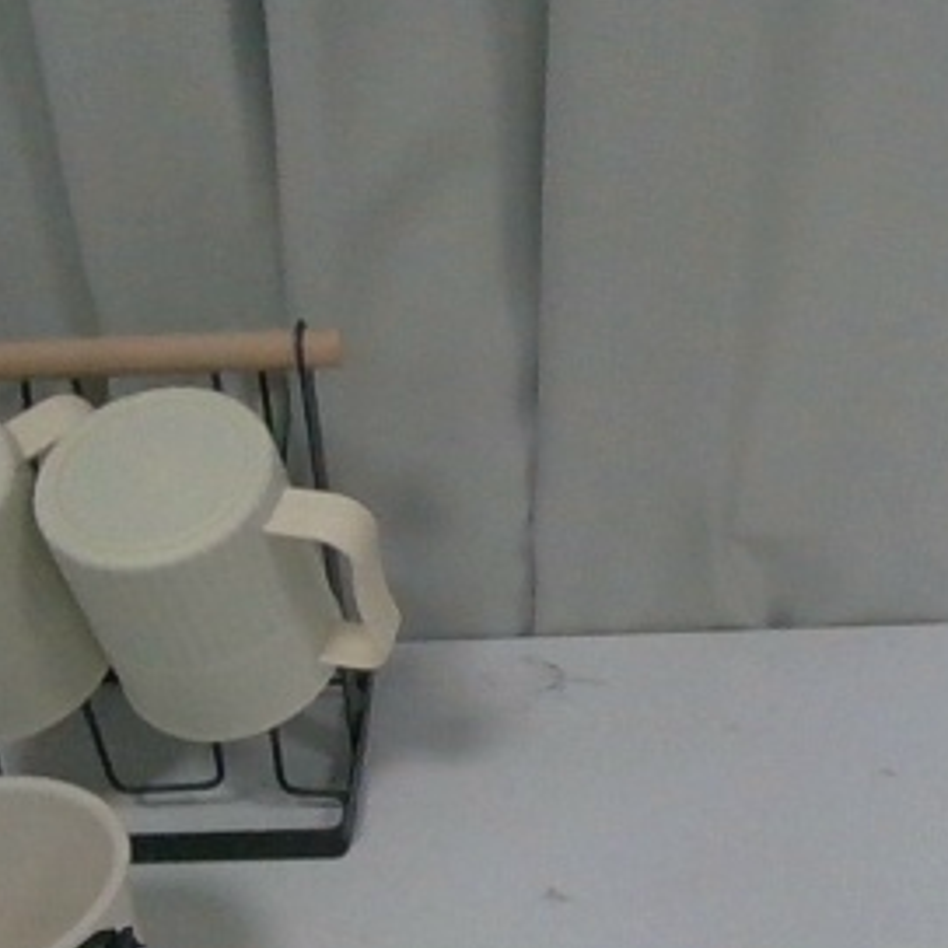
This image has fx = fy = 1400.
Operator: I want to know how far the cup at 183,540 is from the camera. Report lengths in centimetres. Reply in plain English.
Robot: The distance between the camera and the cup at 183,540 comes out to 40.7 centimetres.
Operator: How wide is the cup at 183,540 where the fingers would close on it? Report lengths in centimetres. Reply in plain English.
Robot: The estimated width of the cup at 183,540 is 8.3 centimetres.
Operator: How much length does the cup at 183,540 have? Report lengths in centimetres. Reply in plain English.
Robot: The longest visible dimension of the cup at 183,540 is 11.6 centimetres.
